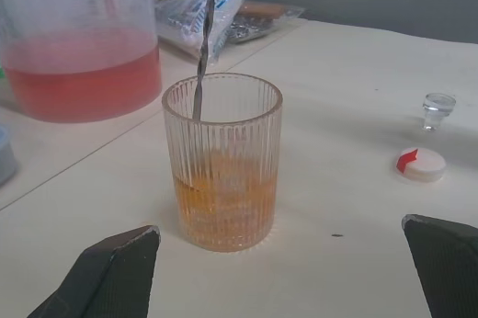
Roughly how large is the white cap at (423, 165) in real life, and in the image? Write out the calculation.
Real span ≈ 3.7 cm
Opposite edges: (398, 159), (444, 170)
Span in pixels = sqrt((444 - 398)^2 + (170 - 159)^2) = 47 px
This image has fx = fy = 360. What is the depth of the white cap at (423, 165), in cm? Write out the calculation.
Depth = focal length * real span / span in pixels = 360 * 3.7 / 47 = 28.3 cm
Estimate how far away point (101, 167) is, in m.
0.314
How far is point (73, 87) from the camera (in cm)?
35.1
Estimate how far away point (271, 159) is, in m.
0.208
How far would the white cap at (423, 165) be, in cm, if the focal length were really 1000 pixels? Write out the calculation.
Depth = focal length * real span / span in pixels = 1000 * 3.7 / 47 = 78.7 cm
